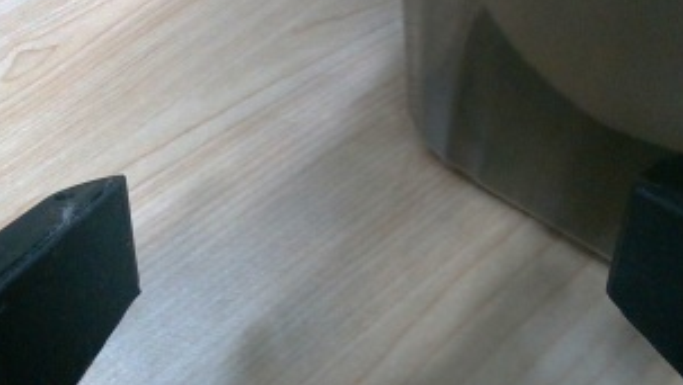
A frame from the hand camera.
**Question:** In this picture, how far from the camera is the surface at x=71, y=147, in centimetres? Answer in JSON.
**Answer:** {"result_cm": 15.4}

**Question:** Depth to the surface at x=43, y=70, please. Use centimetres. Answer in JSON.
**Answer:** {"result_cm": 16.9}

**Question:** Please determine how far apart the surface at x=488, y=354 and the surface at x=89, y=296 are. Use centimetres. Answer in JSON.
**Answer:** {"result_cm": 9.1}

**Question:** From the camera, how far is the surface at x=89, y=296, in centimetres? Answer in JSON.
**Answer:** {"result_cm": 7.7}

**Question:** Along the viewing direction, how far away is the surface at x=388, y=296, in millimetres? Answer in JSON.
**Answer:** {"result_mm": 129}

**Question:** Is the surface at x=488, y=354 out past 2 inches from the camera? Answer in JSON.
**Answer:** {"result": true}

